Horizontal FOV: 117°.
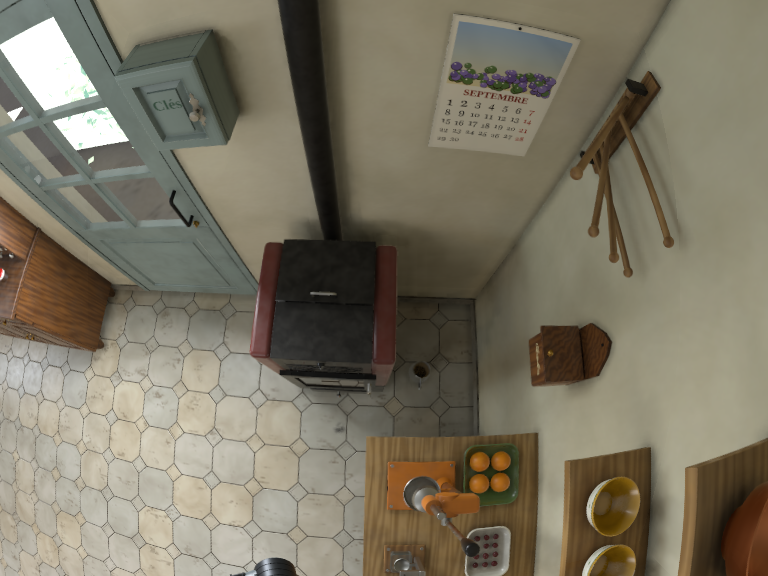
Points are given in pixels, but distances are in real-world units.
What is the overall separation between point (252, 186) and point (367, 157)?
0.435 m

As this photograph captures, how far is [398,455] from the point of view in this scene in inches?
46.70

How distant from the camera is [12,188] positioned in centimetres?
107.6

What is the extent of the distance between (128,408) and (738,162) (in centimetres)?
290.5

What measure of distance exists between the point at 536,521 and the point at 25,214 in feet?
8.786

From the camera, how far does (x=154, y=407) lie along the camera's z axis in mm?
1978

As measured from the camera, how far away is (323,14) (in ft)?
2.118

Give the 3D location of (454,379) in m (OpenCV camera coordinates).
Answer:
(0.412, 0.535, 2.136)

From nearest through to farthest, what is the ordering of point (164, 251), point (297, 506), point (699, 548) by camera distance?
point (699, 548) → point (164, 251) → point (297, 506)

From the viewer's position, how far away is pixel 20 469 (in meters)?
1.675

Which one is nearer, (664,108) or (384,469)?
(664,108)

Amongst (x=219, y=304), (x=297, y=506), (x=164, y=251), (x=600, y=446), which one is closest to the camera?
(x=600, y=446)

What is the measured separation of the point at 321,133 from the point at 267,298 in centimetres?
62.8

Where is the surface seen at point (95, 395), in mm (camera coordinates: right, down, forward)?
(-1957, 729, 1965)

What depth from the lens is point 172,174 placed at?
1.130 metres

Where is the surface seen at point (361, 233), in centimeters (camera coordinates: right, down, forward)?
(-9.3, -22.5, 154.8)

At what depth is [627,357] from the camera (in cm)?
76.6

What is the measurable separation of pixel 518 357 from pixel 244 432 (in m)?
1.548

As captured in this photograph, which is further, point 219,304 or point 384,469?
point 219,304

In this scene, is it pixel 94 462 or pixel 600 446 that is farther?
pixel 94 462

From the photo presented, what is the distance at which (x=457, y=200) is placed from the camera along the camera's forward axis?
1.302m

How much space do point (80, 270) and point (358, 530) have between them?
2.271 metres

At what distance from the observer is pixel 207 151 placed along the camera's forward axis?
1051 mm
